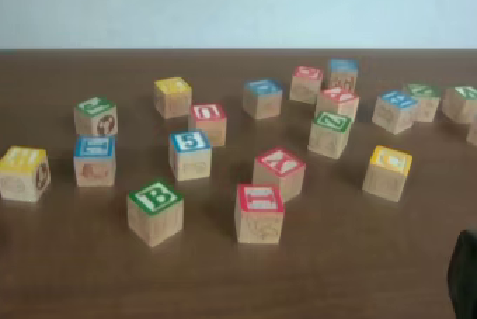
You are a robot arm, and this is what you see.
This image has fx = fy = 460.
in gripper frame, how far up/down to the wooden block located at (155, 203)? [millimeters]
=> Down 128 millimeters.
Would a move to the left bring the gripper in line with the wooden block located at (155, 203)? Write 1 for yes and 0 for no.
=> 1
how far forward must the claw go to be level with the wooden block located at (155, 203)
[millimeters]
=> Approximately 186 millimeters.
